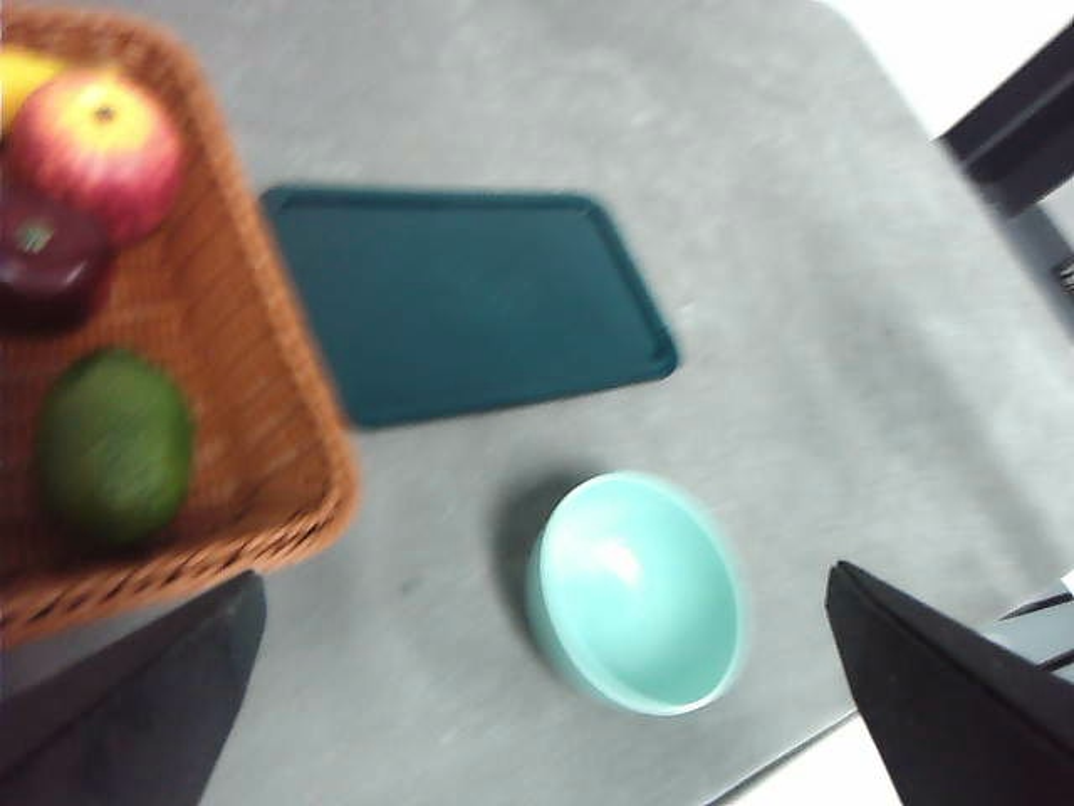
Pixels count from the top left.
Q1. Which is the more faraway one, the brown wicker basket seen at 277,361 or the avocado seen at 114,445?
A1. the brown wicker basket

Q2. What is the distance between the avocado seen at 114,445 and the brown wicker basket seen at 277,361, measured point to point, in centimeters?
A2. Roughly 7.5 cm.

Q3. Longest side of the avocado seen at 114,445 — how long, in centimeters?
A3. 7.6 cm or so.

